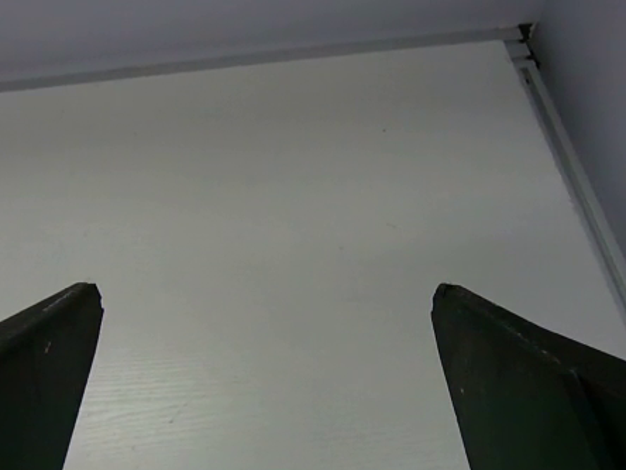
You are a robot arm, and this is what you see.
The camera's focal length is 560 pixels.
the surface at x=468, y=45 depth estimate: 66.4 centimetres
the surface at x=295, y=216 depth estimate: 54.6 centimetres
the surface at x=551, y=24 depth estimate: 65.2 centimetres
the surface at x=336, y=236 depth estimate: 53.4 centimetres
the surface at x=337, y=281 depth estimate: 51.0 centimetres
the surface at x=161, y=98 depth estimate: 62.8 centimetres
